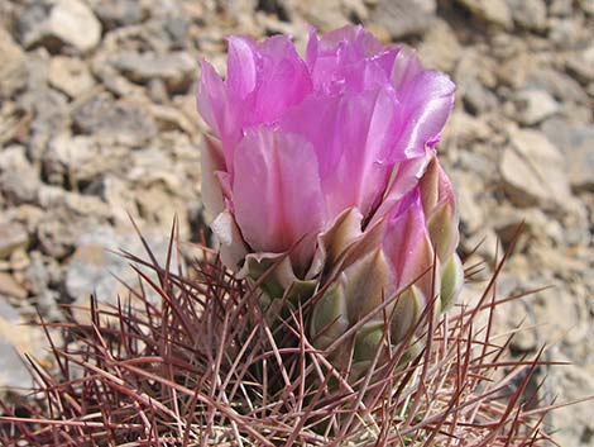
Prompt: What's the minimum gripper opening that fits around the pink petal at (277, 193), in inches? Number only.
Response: 0.6

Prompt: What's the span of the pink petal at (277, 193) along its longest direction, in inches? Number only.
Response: 1.0

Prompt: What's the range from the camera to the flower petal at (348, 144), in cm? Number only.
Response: 26.1

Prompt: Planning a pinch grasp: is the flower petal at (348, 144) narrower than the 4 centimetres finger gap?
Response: yep

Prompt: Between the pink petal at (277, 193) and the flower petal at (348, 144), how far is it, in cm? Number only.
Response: 1.6

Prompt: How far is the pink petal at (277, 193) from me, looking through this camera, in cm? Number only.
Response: 26.4

